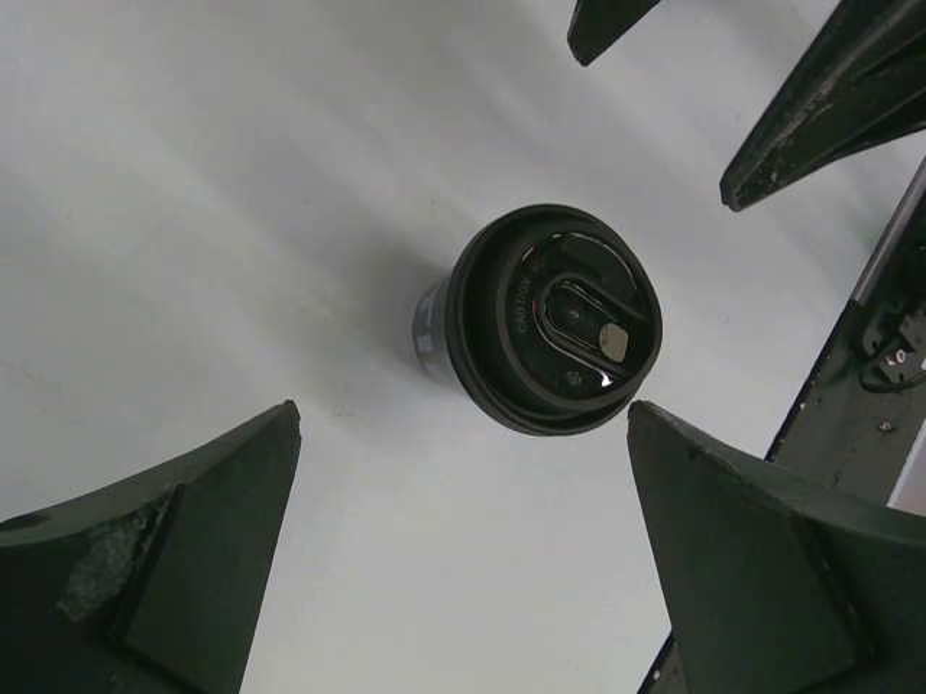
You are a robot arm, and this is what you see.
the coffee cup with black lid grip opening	82 millimeters.
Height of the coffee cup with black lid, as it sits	112 millimeters.
